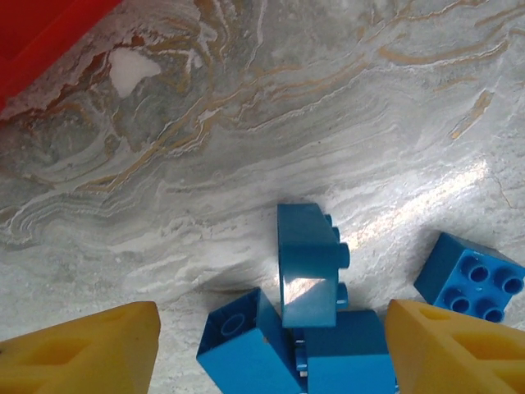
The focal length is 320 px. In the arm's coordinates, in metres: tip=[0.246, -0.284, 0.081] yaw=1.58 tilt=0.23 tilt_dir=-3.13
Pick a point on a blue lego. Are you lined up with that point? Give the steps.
Blue lego: at (312, 254)
Going straight down, the gripper lands at: (271, 241)
Gap right in the image ≈ 0.014 m
Gap up in the image ≈ 0.013 m (measured in the arm's xy plane; from this camera angle, the point appears below the landing spot)
Image right, in the arm's axes = (cos(yaw), sin(yaw)) = (cos(1.58), sin(1.58)) = (-0.009, 1.000)
Image up, in the arm's axes = (-sin(yaw), cos(yaw)) = (-1.000, -0.009)
Move = gap right · image right + gap up · image up = 0.014 · (-0.009, 1.000) + 0.013 · (-1.000, -0.009) = (-0.013, 0.014) m
Goal = tip + move = (0.246, -0.284) + (-0.013, 0.014) = (0.233, -0.270) m
Distance to move = √((-0.013)² + 0.014²) = 0.019 m
Lined up (within 0.02 m)? 0.019 < 0.02, so yes
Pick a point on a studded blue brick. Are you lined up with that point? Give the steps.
Studded blue brick: at (349, 360)
Going straight down, the gripper lands at: (271, 241)
Gap right in the image ≈ 0.034 m
Gap up in the image ≈ -0.043 m
Image right, in the arm's axes = (cos(yaw), sin(yaw)) = (cos(1.58), sin(1.58)) = (-0.009, 1.000)
Image up, in the arm's axes = (-sin(yaw), cos(yaw)) = (-1.000, -0.009)
Move = gap right · image right + gap up · image up = 0.034 · (-0.009, 1.000) + (-0.043) · (-1.000, -0.009) = (0.043, 0.034) m
Goal = tip + move = (0.246, -0.284) + (0.043, 0.034) = (0.289, -0.250) m
Distance to move = √(0.043² + 0.034²) = 0.055 m
Lined up (within 0.02 m)? 0.055 ≥ 0.02, so no
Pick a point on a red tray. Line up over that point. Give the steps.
Red tray: at (38, 29)
Going straight down, the gripper lands at: (271, 241)
Gap right in the image ≈ -0.071 m
Gap up in the image ≈ 0.085 m
Image right, in the arm's axes = (cos(yaw), sin(yaw)) = (cos(1.58), sin(1.58)) = (-0.009, 1.000)
Image up, in the arm's axes = (-sin(yaw), cos(yaw)) = (-1.000, -0.009)
Move = gap right · image right + gap up · image up = -0.071 · (-0.009, 1.000) + 0.085 · (-1.000, -0.009) = (-0.084, -0.072) m
Goal = tip + move = (0.246, -0.284) + (-0.084, -0.072) = (0.162, -0.356) m
Distance to move = √((-0.084)² + (-0.072)²) = 0.111 m
Lined up before moving (within 0.02 m)? 0.111 ≥ 0.02, so no
